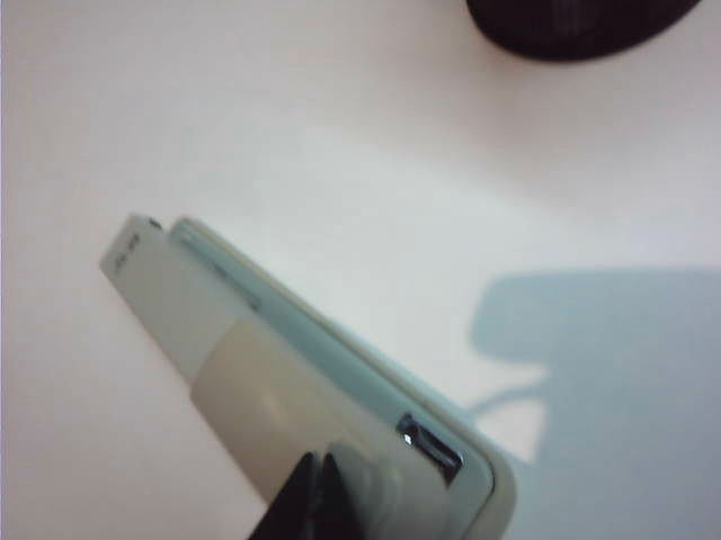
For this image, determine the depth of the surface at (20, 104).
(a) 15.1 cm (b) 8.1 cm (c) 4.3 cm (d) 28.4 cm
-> d
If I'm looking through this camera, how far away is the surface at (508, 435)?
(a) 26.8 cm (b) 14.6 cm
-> b
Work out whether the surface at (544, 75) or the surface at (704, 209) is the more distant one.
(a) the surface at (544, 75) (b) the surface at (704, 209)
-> a
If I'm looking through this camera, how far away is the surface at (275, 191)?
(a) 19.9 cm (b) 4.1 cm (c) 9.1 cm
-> a
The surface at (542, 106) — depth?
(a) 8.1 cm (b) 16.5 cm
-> b
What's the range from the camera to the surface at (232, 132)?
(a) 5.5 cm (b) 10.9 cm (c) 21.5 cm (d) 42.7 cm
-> c
